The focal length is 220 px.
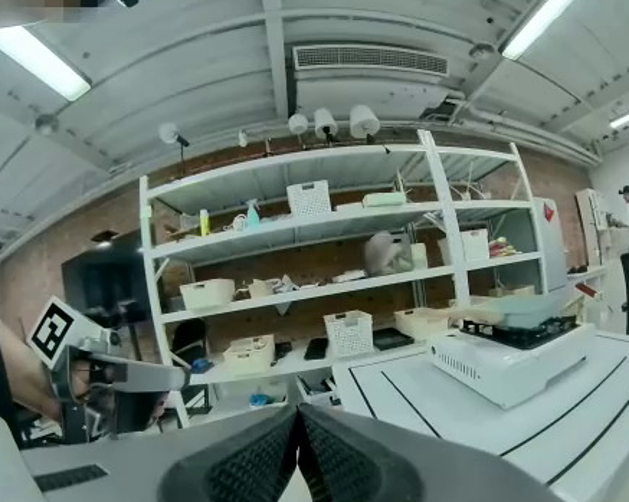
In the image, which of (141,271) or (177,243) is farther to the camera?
(141,271)

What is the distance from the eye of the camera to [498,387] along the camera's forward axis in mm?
249

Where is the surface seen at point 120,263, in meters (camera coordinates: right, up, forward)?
(-1.586, -0.033, 1.433)

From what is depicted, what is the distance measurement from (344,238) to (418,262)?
66.8cm

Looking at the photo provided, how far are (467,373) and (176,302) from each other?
1548 millimetres

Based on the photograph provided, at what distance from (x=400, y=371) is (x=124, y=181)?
9.459 ft

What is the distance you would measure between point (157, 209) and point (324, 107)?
1815 millimetres

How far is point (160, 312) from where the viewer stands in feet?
3.760

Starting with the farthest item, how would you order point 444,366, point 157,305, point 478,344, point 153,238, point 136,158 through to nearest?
point 136,158 > point 153,238 > point 157,305 > point 444,366 > point 478,344

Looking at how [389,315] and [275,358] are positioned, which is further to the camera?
[389,315]

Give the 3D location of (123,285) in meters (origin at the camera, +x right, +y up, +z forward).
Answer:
(-1.560, -0.211, 1.414)

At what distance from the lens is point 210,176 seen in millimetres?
1308

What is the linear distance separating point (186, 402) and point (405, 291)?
2129mm

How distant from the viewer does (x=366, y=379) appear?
486mm

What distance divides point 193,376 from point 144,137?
2402 millimetres

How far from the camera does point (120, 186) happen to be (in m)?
1.943

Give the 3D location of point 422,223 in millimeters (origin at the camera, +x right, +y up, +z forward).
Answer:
(969, 270, 1914)

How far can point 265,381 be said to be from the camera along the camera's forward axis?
1.498 meters

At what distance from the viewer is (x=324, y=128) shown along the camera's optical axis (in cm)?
149.9

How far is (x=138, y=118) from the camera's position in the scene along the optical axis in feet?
5.419

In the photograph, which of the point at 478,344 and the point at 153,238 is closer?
the point at 478,344

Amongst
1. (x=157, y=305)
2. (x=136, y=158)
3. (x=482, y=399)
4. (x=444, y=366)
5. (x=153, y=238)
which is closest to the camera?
(x=482, y=399)

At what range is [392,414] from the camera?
0.319 metres
